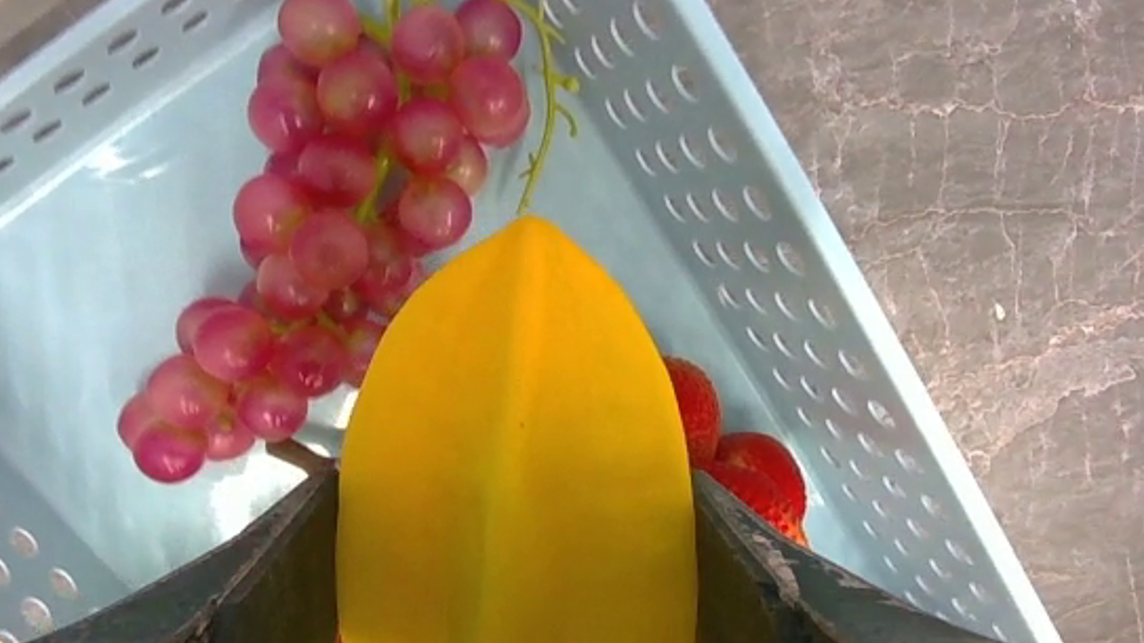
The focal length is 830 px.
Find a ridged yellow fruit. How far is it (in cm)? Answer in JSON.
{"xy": [517, 561], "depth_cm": 10.6}
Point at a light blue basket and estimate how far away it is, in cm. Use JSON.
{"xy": [26, 249], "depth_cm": 21.7}
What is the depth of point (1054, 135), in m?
0.259
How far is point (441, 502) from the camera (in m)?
0.111
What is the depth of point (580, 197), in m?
0.237
